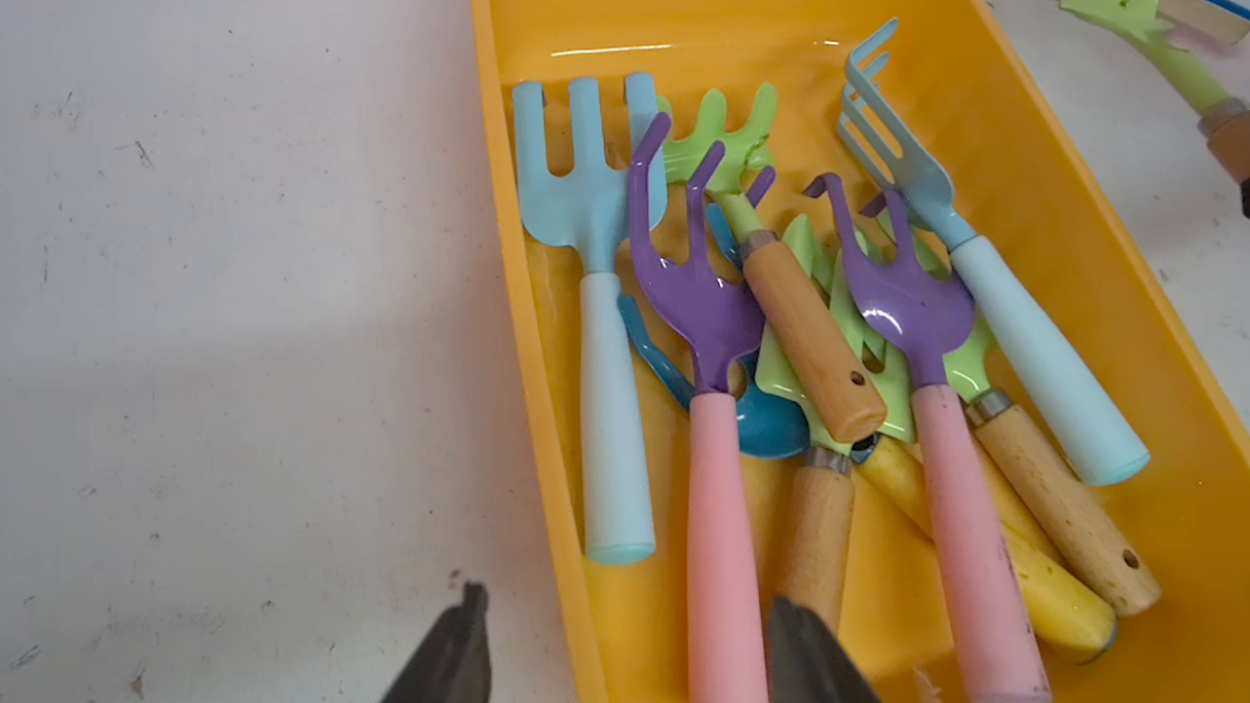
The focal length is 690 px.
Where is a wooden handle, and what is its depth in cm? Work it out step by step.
Location: (828, 366)
Endpoints: (752, 235), (867, 436)
Size in the image = sqrt((867 - 752)^2 + (436 - 235)^2) = 232 px
Physical size ≈ 9.0 cm
Distance = focal length * physical size / size in the image = 690 * 9.0 / 232 = 26.8 cm
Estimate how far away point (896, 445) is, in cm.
27.8
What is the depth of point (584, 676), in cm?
18.0
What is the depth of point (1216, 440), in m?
0.250
